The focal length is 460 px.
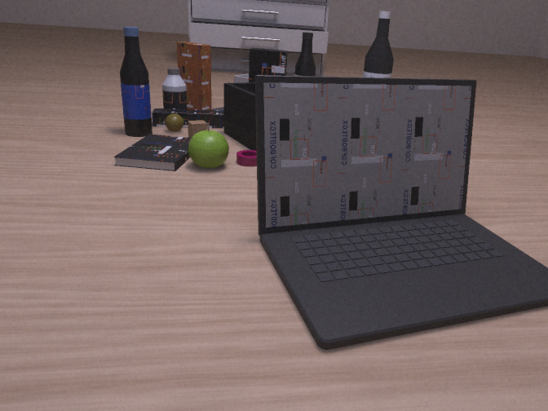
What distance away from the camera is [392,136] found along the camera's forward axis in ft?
2.110

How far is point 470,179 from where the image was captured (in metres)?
0.899

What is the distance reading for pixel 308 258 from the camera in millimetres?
560

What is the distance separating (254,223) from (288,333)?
0.251 metres

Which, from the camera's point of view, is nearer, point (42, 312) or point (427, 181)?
point (42, 312)

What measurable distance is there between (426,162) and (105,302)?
0.470 meters

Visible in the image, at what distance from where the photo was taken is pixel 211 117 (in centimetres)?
115.4

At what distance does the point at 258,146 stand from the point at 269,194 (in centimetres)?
6.5

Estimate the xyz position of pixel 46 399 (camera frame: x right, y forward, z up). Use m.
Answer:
(-0.178, 0.371, -0.153)

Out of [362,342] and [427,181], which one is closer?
[362,342]

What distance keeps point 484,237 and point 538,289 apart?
0.129 m

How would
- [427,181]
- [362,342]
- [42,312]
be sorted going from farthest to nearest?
[427,181]
[42,312]
[362,342]

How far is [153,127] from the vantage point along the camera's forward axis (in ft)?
3.748

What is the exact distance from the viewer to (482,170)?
0.962 m

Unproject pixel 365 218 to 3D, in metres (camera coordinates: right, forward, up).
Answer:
(0.134, 0.660, -0.018)

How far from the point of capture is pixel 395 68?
269.8 cm

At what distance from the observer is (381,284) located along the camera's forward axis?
1.692 feet

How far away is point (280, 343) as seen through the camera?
1.435ft

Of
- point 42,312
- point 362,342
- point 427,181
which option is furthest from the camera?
point 427,181

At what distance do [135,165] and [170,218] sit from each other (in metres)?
0.239

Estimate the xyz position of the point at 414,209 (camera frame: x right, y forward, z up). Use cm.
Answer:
(21.4, 68.1, -0.7)

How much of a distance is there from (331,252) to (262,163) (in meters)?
0.146
